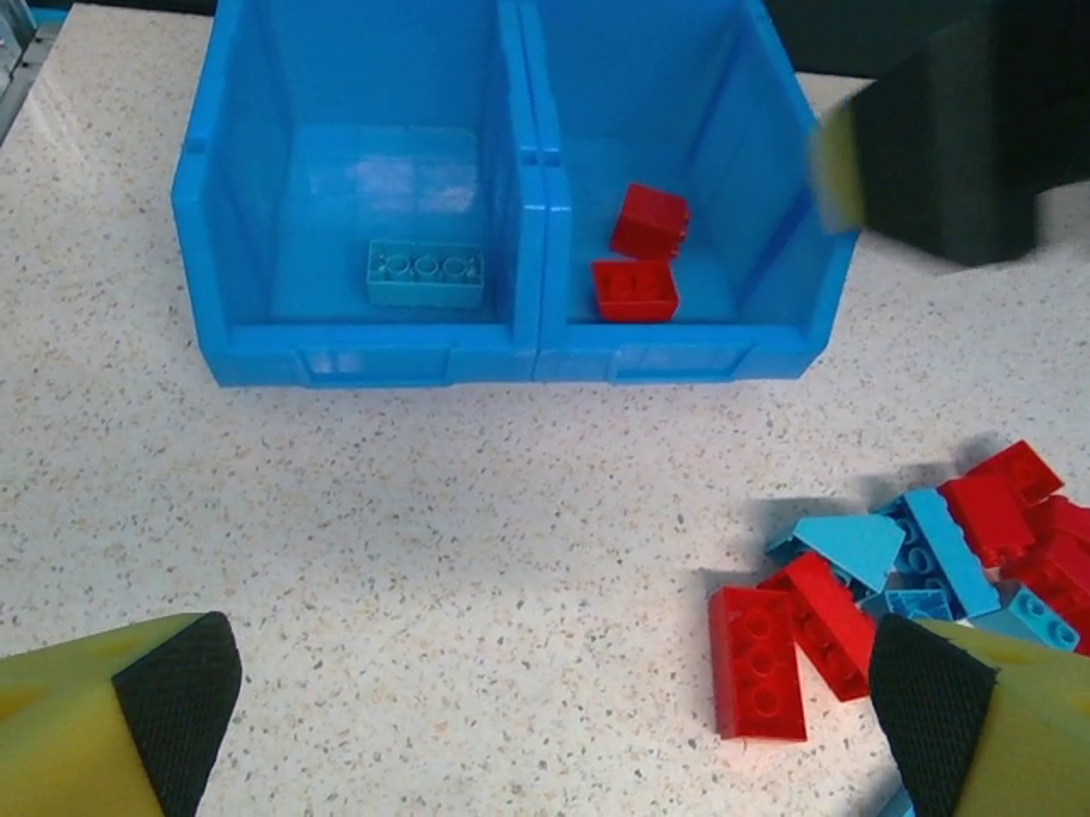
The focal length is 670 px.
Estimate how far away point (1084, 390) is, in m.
0.430
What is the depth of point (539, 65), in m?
0.337
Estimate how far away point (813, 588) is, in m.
0.301
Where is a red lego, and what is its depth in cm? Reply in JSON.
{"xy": [755, 668], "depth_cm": 28.9}
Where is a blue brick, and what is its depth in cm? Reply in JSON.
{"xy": [937, 560], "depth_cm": 31.9}
